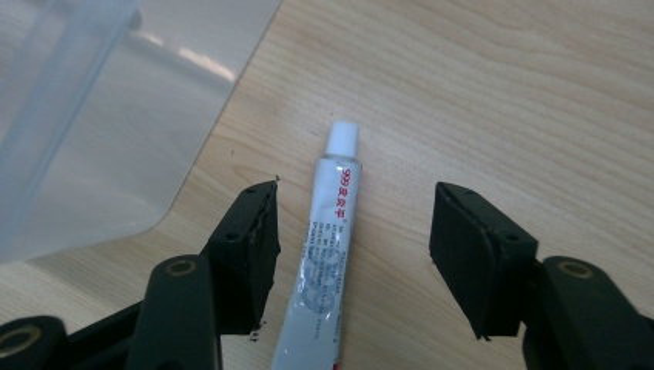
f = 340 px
The spot at pixel x=188, y=290 is how far from the tube @ x=324, y=270?
9.7cm
Next: the spot at pixel x=188, y=290 or the spot at pixel x=82, y=224, which is closer to the camera?
The spot at pixel x=188, y=290
How far off is the tube @ x=324, y=270 from whoever took this picture?
15.2cm
Find the distance between the spot at pixel x=625, y=125 and the camera.
16.7cm
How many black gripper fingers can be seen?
Two.
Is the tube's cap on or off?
It's on.
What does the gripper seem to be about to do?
Pick up the tube.
